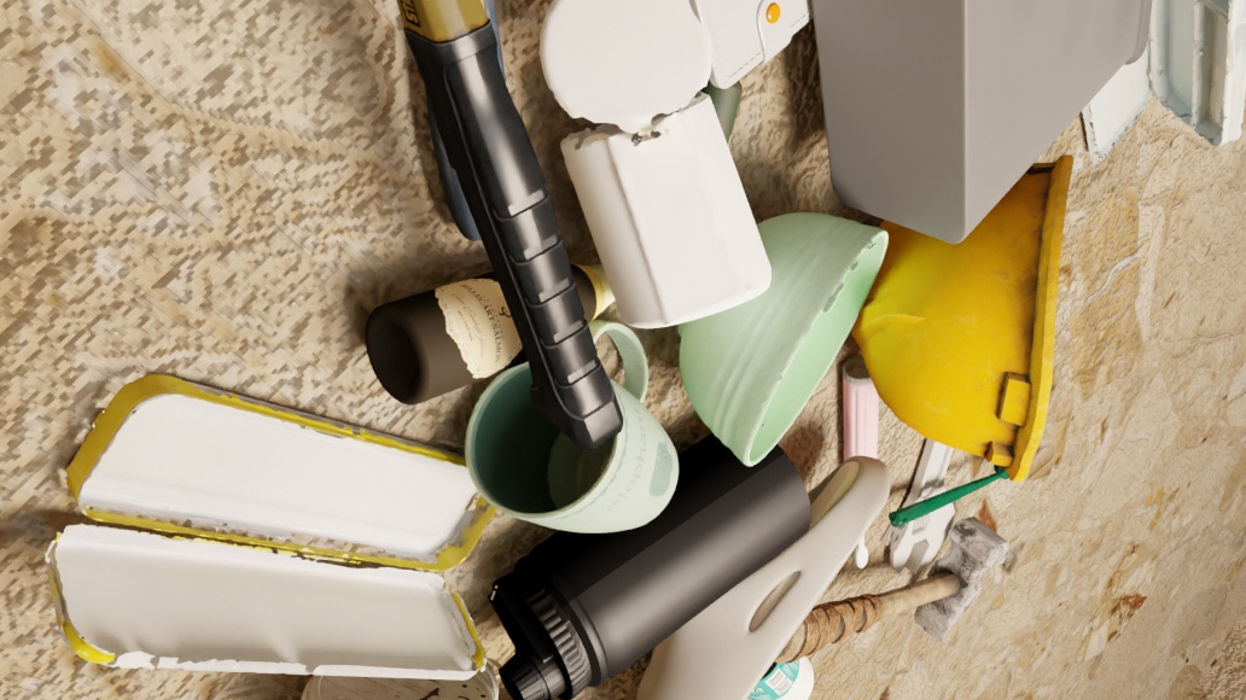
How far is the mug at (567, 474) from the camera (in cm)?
58.1
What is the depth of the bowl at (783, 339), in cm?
62.2
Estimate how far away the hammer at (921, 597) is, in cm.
90.8
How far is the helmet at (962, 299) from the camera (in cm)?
73.2
